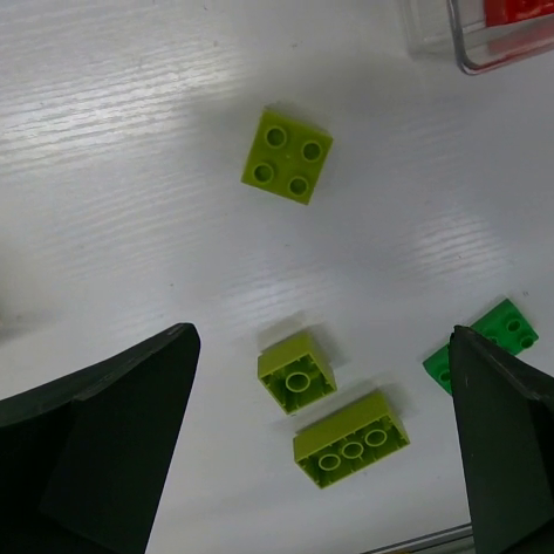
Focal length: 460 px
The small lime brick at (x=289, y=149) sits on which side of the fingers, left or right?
Left

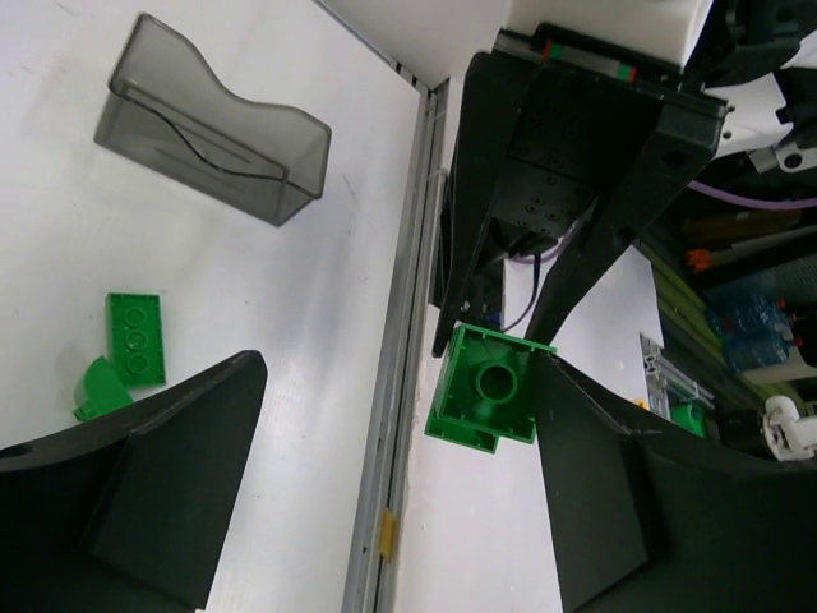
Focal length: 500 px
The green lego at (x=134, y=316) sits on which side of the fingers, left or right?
Left

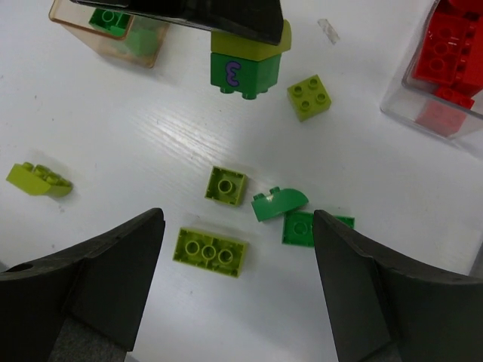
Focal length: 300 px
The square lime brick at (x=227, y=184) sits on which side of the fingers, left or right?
Left

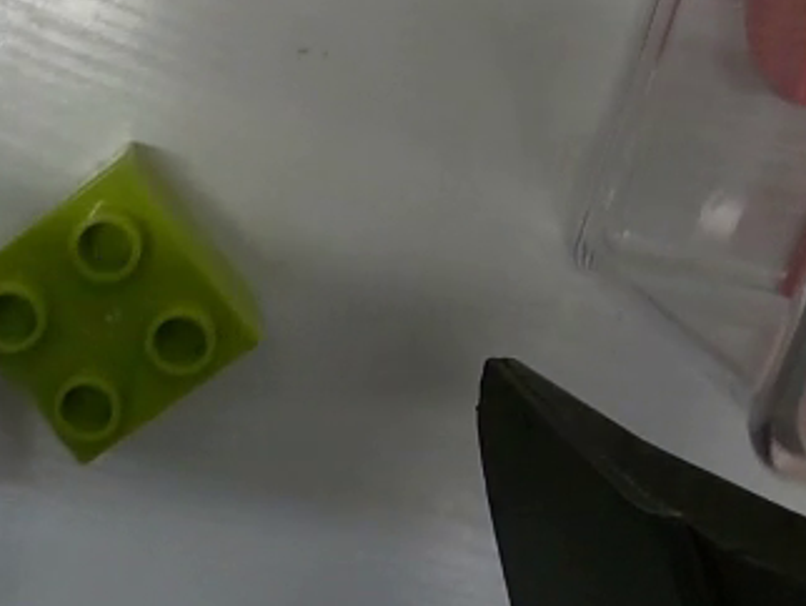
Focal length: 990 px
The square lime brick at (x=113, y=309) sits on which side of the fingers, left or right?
Left

